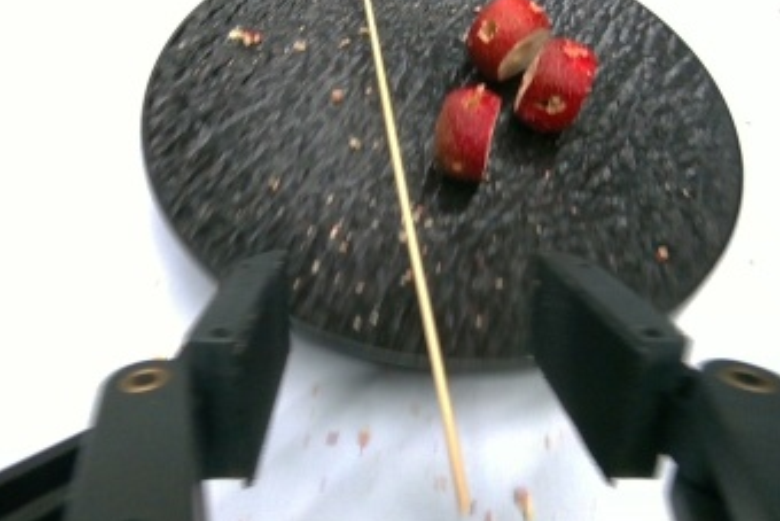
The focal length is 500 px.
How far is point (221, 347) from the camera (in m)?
0.068
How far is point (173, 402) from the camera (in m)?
0.062
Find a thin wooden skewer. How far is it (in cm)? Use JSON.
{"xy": [434, 345], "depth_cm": 13.2}
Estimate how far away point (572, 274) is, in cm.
9.0
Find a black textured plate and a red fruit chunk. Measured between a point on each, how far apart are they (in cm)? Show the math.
Black textured plate: pixel (615, 193), depth ≈ 16.8 cm
Red fruit chunk: pixel (558, 76), depth ≈ 16.7 cm
Offset across the image ≈ 4.4 cm
Depth offset = 16.8 − 16.7 = 0.1 cm
Distance = √(offset across the image² + depth offset²) = √(4.4² + 0.1²) = 4.4 cm
